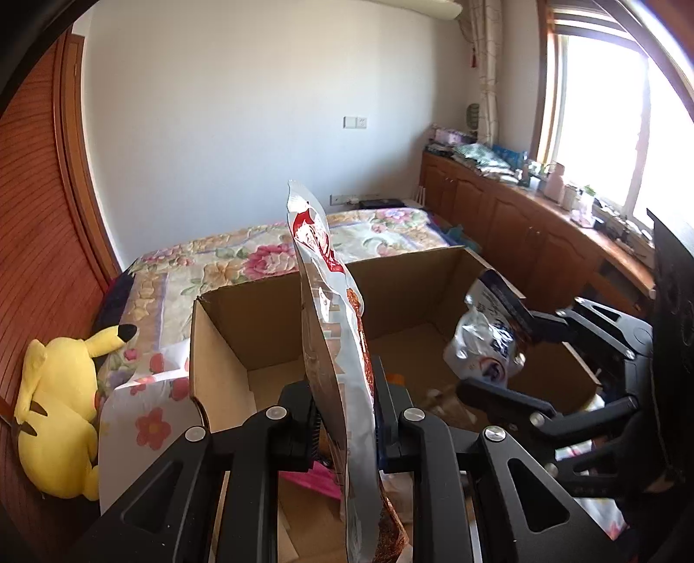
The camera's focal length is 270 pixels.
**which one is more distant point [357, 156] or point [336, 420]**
Point [357, 156] is further.

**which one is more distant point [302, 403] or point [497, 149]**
Point [497, 149] is further.

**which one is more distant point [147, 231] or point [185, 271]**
Point [147, 231] is further.

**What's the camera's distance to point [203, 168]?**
About 4.4 feet from the camera.

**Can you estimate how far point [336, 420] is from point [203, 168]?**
Just about 5.5 feet.

